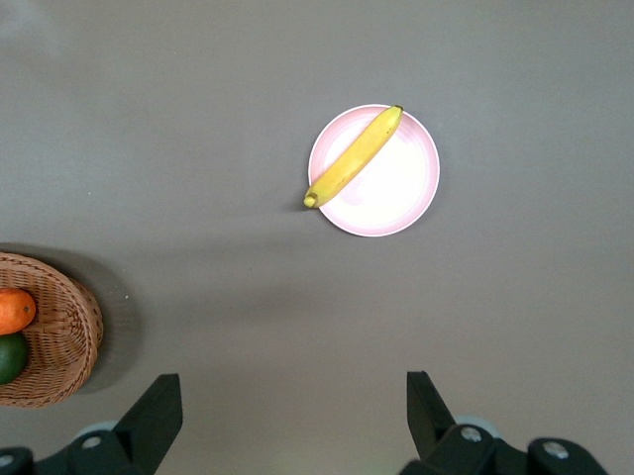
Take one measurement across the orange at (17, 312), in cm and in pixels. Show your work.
True span ≈ 6.4 cm
Edges: (17, 289), (17, 331)
Apparent span = 331 - 289 = 42 px
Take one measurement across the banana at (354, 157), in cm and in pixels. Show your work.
True span ≈ 18.9 cm
Edges: (308, 207), (401, 108)
Apparent span = √((401 - 308)² + (207 - 108)²) = 136 px
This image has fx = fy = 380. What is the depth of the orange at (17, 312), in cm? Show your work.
Depth = focal length × true span / apparent span = 380 × 6.4 / 42 = 57.9 cm
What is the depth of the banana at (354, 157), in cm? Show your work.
Depth = focal length × true span / apparent span = 380 × 18.9 / 136 = 52.8 cm
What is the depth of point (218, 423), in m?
0.668
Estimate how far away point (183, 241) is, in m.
0.622
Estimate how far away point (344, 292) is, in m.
0.629
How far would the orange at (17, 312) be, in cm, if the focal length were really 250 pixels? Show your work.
Depth = focal length × true span / apparent span = 250 × 6.4 / 42 = 38.1 cm
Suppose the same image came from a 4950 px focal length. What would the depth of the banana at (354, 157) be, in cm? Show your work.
Depth = focal length × true span / apparent span = 4950 × 18.9 / 136 = 687.9 cm
